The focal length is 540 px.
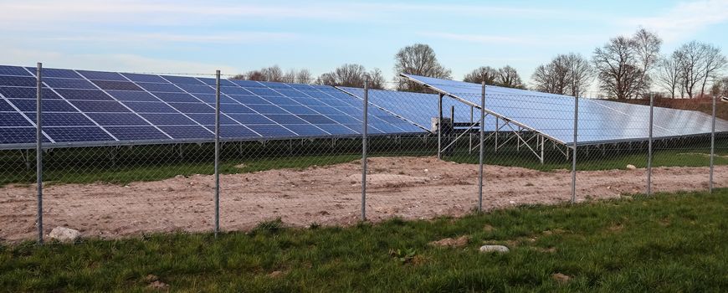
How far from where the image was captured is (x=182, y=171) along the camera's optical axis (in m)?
14.1

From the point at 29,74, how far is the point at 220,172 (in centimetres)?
941

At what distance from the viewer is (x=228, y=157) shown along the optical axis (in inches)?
703

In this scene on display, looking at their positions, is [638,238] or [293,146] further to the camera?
[293,146]

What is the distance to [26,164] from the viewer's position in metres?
13.5

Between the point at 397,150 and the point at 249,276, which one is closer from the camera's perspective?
the point at 249,276

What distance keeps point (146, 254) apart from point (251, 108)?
15688 mm

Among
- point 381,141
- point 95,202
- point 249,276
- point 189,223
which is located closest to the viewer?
point 249,276

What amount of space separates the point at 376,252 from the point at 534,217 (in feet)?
10.8

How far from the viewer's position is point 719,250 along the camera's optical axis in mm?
6164

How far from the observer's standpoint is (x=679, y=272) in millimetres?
5273

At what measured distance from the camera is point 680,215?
8633 mm

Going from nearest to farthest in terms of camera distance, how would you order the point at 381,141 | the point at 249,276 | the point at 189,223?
the point at 249,276 → the point at 189,223 → the point at 381,141

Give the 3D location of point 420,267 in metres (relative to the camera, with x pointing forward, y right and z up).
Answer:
(5.39, 0.57, -1.21)

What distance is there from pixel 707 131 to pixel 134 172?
100.0 ft

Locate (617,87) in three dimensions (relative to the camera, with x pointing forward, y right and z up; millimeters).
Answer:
(59562, 27994, 6524)

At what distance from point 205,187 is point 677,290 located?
929cm

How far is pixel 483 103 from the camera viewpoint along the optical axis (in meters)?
8.54

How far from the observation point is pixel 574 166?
9.92m

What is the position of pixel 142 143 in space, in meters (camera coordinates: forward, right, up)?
(14.48, -5.95, 0.08)

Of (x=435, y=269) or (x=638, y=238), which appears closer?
(x=435, y=269)

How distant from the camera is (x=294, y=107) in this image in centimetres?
2350

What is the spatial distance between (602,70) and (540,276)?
62.9 m
